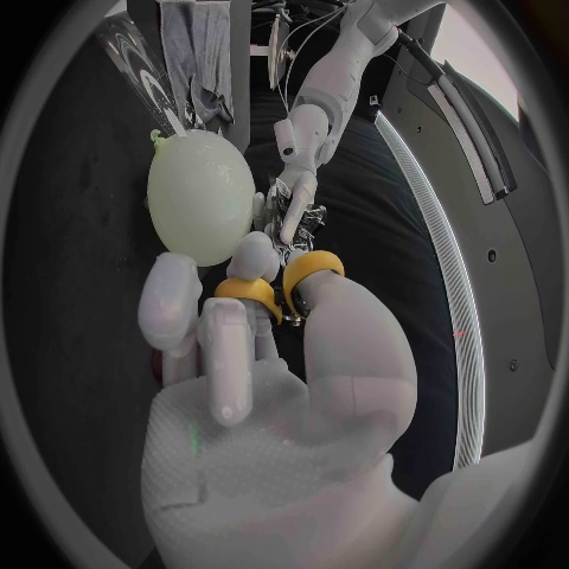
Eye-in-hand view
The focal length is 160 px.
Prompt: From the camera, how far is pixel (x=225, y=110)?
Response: Approximately 329 millimeters.

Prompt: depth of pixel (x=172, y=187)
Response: Approximately 145 millimeters.

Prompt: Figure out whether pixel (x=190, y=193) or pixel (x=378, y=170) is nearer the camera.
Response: Pixel (x=190, y=193).

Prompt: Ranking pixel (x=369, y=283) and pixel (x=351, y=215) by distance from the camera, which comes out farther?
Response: Pixel (x=351, y=215).

